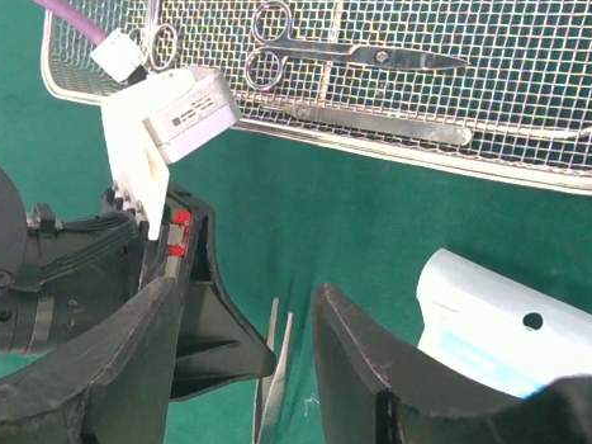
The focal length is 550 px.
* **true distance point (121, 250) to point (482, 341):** 16.4 cm
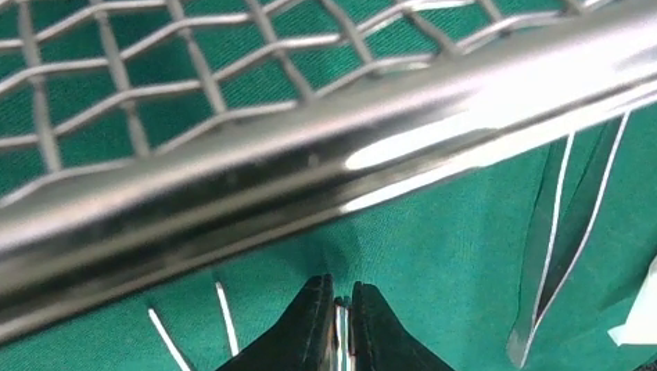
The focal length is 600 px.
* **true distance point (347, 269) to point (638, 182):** 10.0 cm
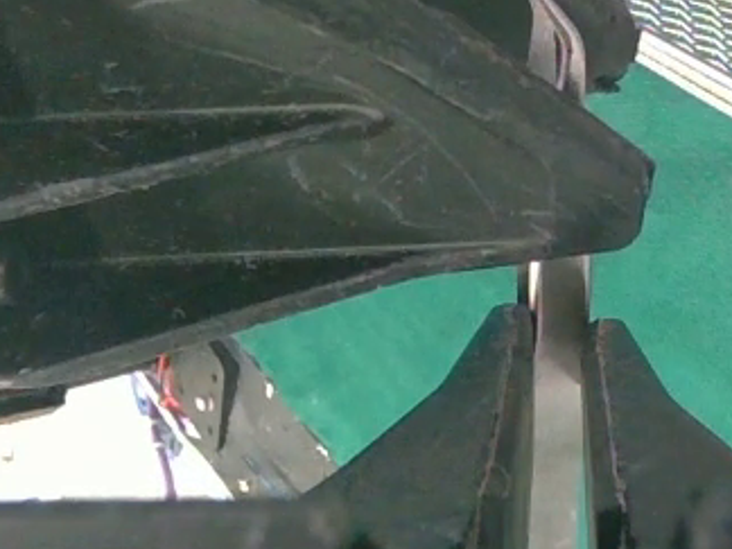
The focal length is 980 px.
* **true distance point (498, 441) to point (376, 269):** 2.9 cm
